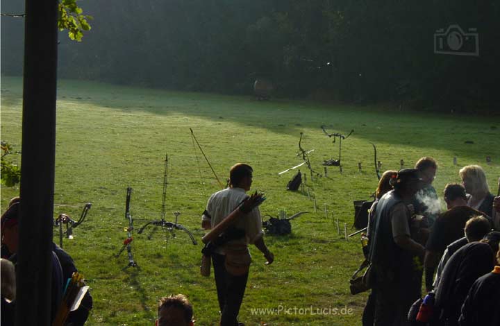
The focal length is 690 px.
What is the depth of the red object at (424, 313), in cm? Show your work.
Edges: (427, 305), (422, 323)
Physical size ≈ 15.3 cm
Size in pixels = √((427 - 422)² + (323 - 305)²) = 19 px
Distance from the camera = focal length × physical size / size in pixels = 690 × 15.3 / 19 = 555.6 cm
